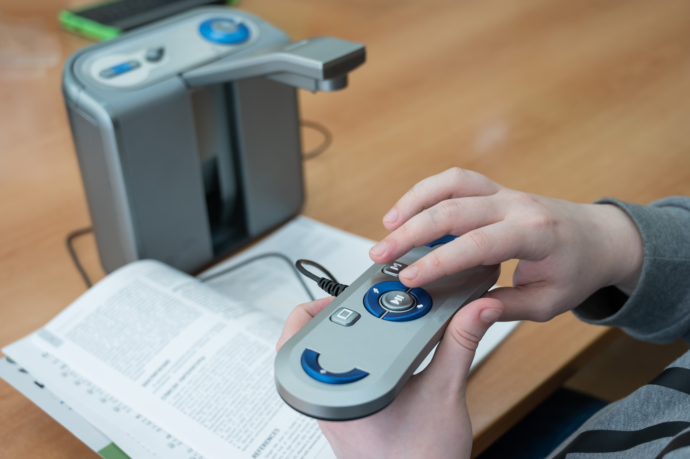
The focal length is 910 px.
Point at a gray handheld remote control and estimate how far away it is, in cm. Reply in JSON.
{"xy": [372, 338], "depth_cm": 55.5}
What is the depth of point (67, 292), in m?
0.79
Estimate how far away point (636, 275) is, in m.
0.68
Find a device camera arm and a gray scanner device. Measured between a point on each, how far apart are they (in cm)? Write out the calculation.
Device camera arm: at (290, 65), depth ≈ 72.5 cm
Gray scanner device: at (195, 132), depth ≈ 77.4 cm
Gap across the image ≈ 9.6 cm
Depth gap = 77.4 - 72.5 = 4.9 cm
Distance = sqrt(gap across the image^2 + depth gap^2) = sqrt(9.6^2 + 4.9^2) = 10.8 cm
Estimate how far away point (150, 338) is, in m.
0.69
